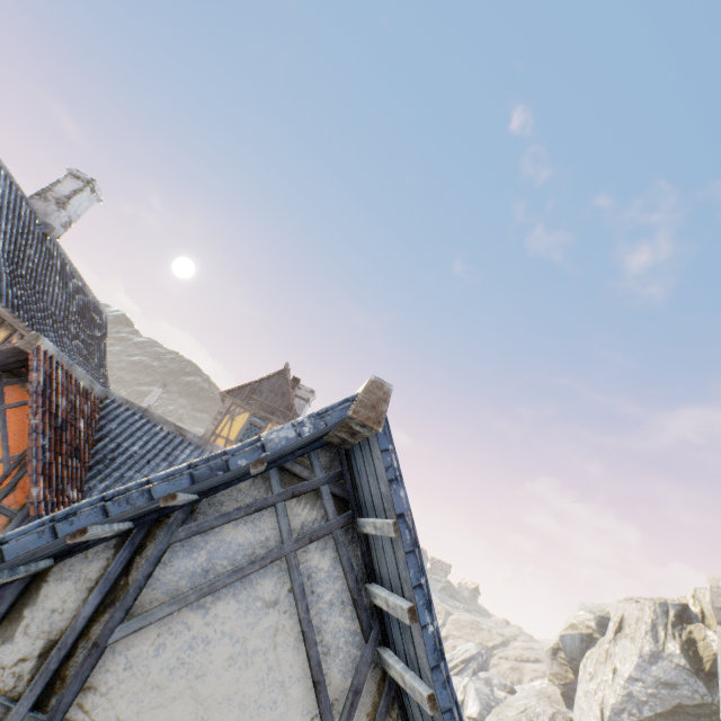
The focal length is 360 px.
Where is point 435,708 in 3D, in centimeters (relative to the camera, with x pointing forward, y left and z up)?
(190, -40, -183)

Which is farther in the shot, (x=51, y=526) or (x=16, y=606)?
(x=16, y=606)

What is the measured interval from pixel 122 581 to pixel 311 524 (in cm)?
123

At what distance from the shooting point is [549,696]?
35.8 meters

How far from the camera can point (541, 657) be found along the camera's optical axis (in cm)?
5959

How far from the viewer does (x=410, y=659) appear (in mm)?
2164

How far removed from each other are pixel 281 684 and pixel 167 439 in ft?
24.5

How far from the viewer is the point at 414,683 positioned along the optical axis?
6.69ft

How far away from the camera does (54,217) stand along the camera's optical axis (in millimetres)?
11539

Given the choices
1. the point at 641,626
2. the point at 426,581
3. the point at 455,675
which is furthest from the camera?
the point at 455,675

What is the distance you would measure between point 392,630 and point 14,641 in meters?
2.22

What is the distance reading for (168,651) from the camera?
2.23 meters

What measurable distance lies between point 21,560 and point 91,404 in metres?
7.41

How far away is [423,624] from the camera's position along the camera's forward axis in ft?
6.49

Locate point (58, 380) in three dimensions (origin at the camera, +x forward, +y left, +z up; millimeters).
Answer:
(6301, 5287, -345)

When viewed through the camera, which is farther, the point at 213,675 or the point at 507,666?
the point at 507,666

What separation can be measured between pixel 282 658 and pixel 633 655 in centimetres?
3943

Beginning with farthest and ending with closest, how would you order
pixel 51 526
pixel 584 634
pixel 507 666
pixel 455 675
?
pixel 507 666 > pixel 455 675 > pixel 584 634 > pixel 51 526

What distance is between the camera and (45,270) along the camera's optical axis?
11.1 metres

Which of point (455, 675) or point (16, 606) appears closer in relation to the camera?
point (16, 606)

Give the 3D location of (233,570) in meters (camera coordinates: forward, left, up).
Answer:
(2.45, 0.86, -1.43)

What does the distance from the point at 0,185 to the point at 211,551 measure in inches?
464

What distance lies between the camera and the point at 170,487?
1815 millimetres
